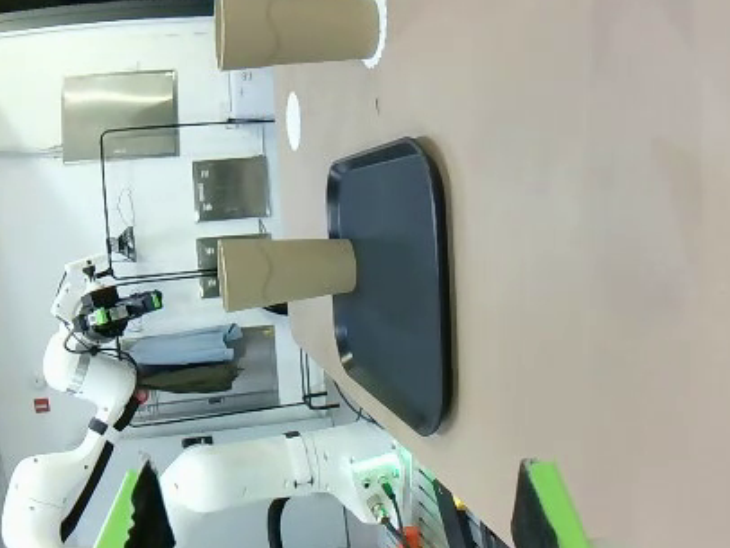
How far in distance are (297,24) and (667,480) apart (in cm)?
51.4

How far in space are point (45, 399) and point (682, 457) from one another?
14.705 ft

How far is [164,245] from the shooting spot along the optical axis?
4.25 m

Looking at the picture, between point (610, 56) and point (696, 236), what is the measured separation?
0.11m

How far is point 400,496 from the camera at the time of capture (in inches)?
41.14

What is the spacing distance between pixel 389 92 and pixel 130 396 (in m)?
0.81

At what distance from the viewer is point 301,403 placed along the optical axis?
4555 mm

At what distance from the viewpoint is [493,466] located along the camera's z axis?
18.76 inches

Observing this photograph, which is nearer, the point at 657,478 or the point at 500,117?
the point at 657,478

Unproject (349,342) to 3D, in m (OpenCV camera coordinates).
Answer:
(-0.019, 0.087, 0.832)

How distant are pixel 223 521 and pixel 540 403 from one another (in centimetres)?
441.1

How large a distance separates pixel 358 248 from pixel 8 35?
4382mm

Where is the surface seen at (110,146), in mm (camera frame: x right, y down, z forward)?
(-1711, -881, 4142)

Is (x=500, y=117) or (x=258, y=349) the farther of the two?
(x=258, y=349)

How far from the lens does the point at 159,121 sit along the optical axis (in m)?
4.22

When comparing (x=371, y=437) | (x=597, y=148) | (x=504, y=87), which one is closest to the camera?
(x=597, y=148)

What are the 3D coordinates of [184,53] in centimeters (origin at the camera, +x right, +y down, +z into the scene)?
(-124.3, -155.8, 427.2)

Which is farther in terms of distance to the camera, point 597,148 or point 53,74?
point 53,74

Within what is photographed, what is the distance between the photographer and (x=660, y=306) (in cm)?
29.6

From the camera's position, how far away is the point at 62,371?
1076mm

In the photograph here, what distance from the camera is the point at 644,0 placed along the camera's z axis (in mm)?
279

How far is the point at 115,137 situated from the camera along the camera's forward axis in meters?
4.15

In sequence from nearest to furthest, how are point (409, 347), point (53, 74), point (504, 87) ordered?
point (504, 87)
point (409, 347)
point (53, 74)
